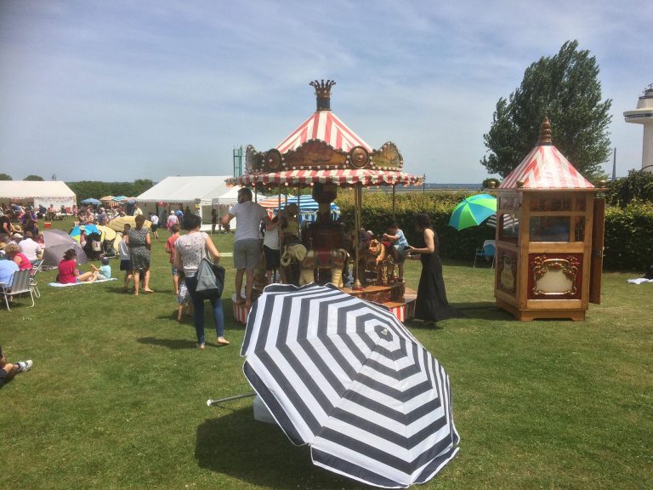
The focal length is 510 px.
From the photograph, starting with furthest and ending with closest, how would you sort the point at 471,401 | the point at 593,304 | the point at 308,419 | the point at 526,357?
the point at 593,304
the point at 526,357
the point at 471,401
the point at 308,419

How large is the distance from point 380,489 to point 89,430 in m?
2.72

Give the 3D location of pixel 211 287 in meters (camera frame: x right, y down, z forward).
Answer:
(-1.45, 0.54, 6.46)

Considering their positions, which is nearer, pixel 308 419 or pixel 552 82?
pixel 308 419

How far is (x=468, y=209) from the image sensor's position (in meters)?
16.0

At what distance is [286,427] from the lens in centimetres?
326

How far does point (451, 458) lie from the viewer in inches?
148

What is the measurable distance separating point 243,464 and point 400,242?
5.78 metres

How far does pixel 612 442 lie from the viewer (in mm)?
4383

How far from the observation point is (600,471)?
3.93 meters

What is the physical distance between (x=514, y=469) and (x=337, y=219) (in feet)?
20.3

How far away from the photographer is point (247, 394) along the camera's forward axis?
5.14 m

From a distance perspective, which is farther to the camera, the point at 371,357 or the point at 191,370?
the point at 191,370

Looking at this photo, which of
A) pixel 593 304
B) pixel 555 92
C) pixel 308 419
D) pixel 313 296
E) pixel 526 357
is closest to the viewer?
pixel 308 419

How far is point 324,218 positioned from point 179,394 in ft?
14.3

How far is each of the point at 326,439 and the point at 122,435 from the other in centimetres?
229

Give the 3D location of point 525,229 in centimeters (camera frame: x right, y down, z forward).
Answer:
(331, -26, 855)

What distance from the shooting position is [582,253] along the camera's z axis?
28.2 feet

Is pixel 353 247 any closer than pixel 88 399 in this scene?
No

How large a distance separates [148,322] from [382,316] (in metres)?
5.91

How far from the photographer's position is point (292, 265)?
859 cm

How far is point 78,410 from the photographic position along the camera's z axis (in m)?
5.09

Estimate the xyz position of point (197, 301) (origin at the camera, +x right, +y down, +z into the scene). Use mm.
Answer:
(-1644, 722, 6539)
